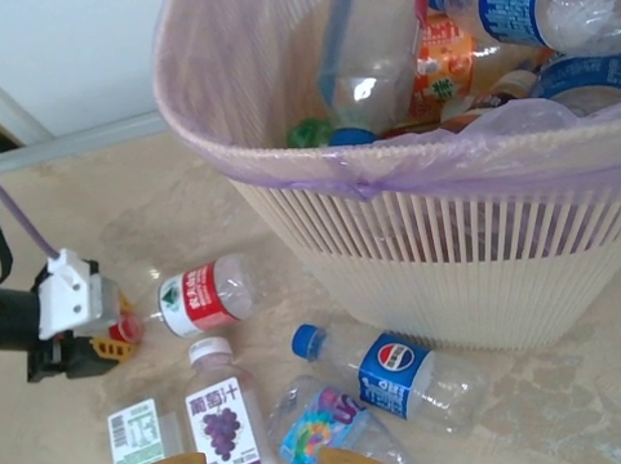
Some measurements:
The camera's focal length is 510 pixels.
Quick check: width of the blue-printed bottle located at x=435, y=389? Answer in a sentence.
To fit around the blue-printed bottle located at x=435, y=389, the fingers should spread 58 millimetres.
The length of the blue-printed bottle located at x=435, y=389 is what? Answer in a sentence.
A ruler laid along the blue-printed bottle located at x=435, y=389 would read about 155 millimetres.
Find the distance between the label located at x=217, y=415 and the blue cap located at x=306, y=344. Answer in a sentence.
A string stretched from the label located at x=217, y=415 to the blue cap located at x=306, y=344 would measure 99 millimetres.
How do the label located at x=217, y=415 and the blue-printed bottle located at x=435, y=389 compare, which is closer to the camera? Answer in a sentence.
In the comparison between the label located at x=217, y=415 and the blue-printed bottle located at x=435, y=389, the closer to the camera is the blue-printed bottle.
